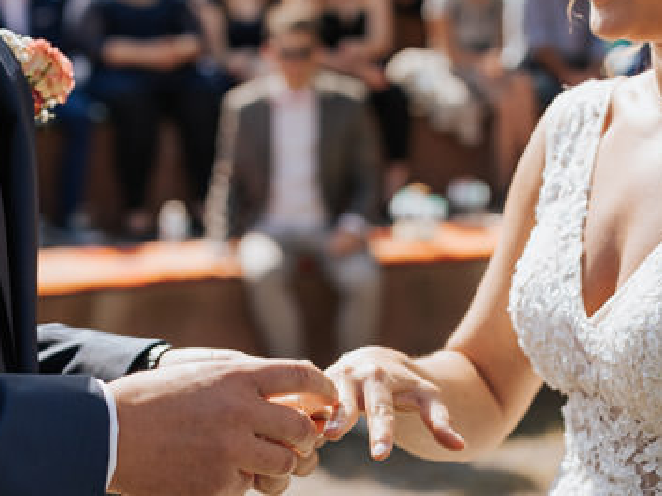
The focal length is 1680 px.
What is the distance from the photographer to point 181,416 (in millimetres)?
1929

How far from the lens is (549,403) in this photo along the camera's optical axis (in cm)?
962

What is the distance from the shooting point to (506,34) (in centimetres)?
1113

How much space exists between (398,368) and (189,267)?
6.59 m

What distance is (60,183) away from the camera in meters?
10.4

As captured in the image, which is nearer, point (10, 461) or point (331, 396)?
point (10, 461)

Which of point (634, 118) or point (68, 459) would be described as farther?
point (634, 118)

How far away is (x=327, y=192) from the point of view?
9354mm

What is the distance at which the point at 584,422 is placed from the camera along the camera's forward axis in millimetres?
2630

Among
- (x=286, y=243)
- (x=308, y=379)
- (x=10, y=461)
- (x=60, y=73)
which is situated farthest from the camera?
(x=286, y=243)

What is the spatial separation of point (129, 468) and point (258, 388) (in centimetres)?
22

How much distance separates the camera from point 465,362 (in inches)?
113

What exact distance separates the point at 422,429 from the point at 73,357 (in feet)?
1.94

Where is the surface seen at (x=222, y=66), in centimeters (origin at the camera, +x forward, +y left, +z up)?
(1050, 67, 113)

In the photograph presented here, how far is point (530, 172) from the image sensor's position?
2.85m

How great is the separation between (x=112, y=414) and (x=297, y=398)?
15.8 inches

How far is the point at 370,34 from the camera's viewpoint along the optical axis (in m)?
10.9

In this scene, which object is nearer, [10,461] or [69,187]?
[10,461]

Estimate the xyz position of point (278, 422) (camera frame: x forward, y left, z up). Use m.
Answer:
(2.01, 0.06, -0.21)

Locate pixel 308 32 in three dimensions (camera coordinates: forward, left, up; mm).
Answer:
(9192, 121, 1170)

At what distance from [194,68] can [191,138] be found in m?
0.45

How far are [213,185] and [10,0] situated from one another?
1616 millimetres

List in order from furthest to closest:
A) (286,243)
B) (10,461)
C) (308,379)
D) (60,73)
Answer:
(286,243)
(60,73)
(308,379)
(10,461)
